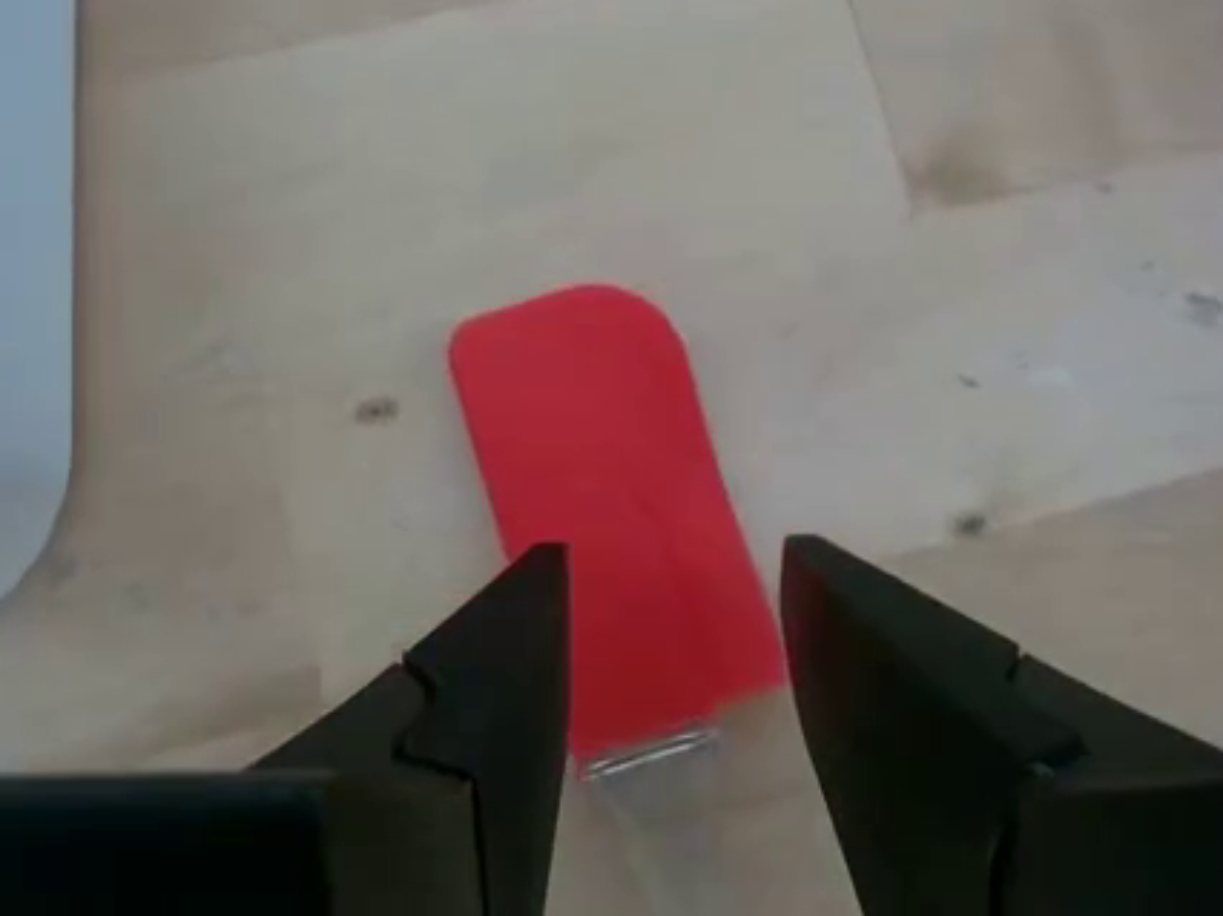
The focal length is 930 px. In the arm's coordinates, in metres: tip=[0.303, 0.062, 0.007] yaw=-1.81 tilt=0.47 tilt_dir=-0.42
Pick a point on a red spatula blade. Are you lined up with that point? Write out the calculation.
Red spatula blade: at (612, 506)
Where the gripper would land: (647, 563)
Offset right in the image ≈ -0.004 m
Offset up in the image ≈ 0.008 m
Image right, in the arm's axes = (cos(yaw), sin(yaw)) = (cos(-1.81), sin(-1.81)) = (-0.237, -0.972)
Image up, in the arm's axes = (-sin(yaw), cos(yaw)) = (0.972, -0.237)
Move = offset right × image right + offset up × image up = -0.004 × (-0.237, -0.972) + 0.008 × (0.972, -0.237) = (0.009, 0.002) m
Goal = tip + move = (0.303, 0.062) + (0.009, 0.002) = (0.312, 0.064) m
Length of the move = √(0.009² + 0.002²) = 0.009 m
Lined up (within 0.02 m)? 0.009 < 0.02, so yes
